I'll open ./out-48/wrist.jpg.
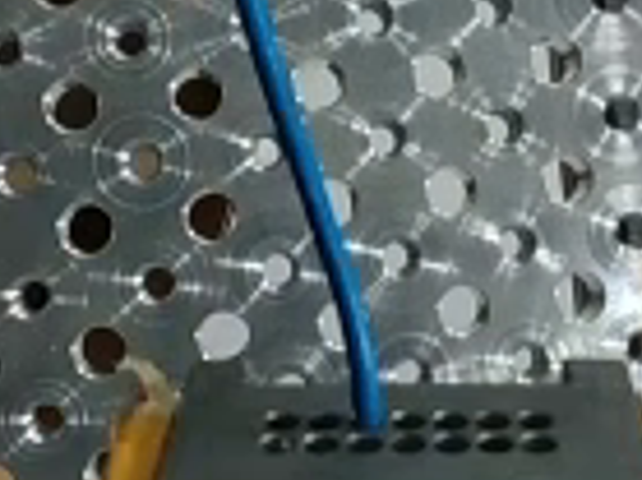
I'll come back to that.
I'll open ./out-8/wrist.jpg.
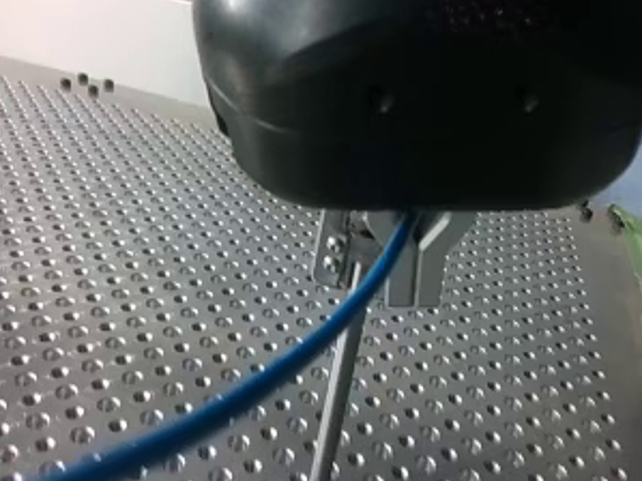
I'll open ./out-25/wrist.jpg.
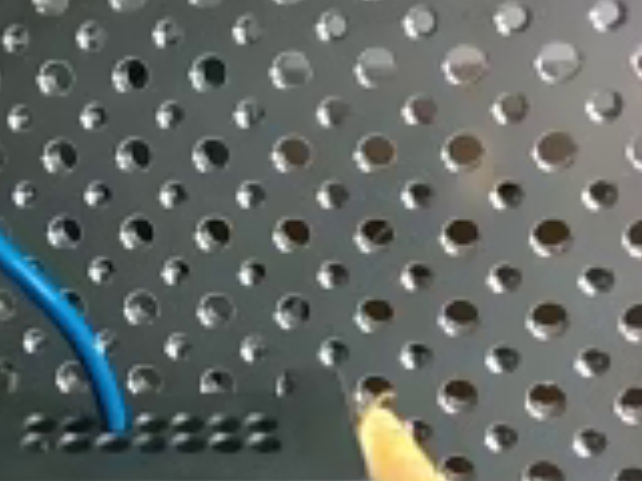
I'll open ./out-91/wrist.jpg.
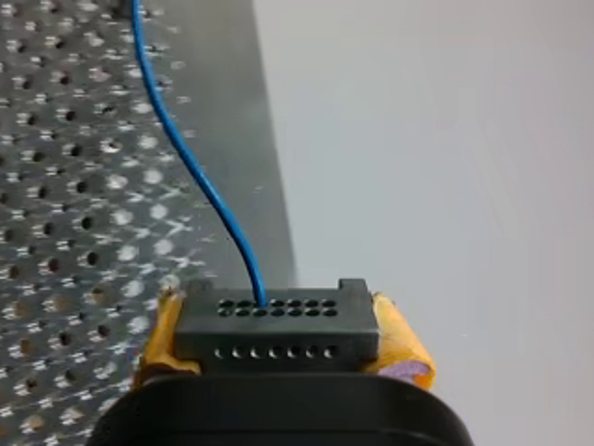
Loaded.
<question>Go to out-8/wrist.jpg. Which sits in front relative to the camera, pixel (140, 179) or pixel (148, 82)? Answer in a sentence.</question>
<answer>Pixel (140, 179) is closer.</answer>
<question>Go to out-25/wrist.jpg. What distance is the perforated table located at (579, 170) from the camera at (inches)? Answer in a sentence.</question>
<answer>The depth is 11.5 inches.</answer>
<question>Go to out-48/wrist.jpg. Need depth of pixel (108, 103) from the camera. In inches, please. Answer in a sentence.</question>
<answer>I'd estimate 8.9 inches.</answer>
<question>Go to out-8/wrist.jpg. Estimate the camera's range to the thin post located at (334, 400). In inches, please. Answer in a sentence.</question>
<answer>It's about 9.1 inches away.</answer>
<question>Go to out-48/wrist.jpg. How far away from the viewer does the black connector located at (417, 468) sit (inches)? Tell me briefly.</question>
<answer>Approximately 4.3 inches.</answer>
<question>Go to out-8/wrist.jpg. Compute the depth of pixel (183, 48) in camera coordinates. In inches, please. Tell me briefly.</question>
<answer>Maybe 45.8 inches.</answer>
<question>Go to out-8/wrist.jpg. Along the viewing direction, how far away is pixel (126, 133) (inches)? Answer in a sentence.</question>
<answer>That's 23.4 inches.</answer>
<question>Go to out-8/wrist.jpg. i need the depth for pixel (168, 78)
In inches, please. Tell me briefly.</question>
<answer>Roughly 46.9 inches from the viewpoint.</answer>
